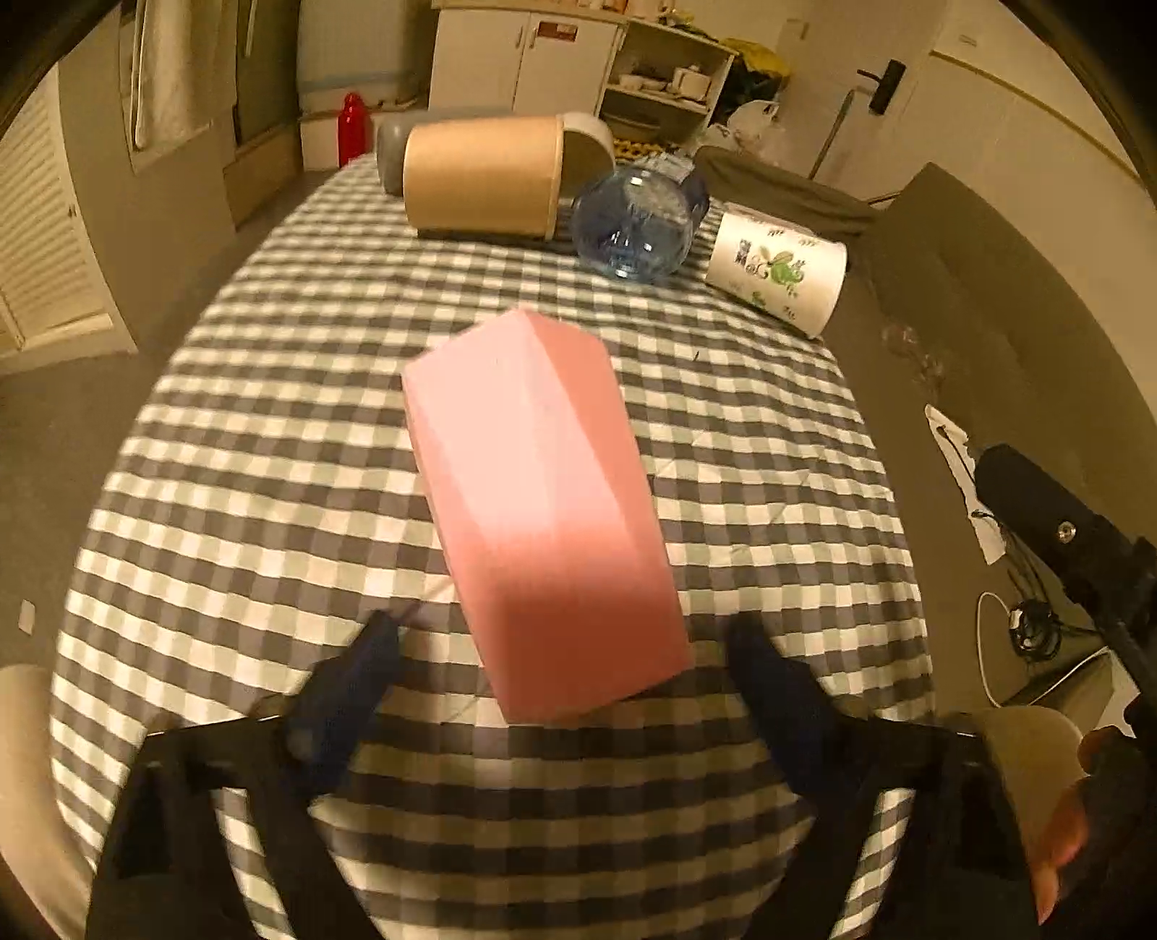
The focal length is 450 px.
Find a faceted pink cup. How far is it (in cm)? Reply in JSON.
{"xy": [539, 507], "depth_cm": 9.6}
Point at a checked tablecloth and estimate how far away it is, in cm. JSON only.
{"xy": [239, 449], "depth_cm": 14.2}
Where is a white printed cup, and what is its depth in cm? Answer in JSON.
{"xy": [778, 268], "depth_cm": 21.7}
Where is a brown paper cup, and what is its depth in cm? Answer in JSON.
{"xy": [481, 178], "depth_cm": 19.3}
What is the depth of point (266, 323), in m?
0.178
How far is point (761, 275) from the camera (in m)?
0.225
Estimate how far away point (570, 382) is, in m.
0.103
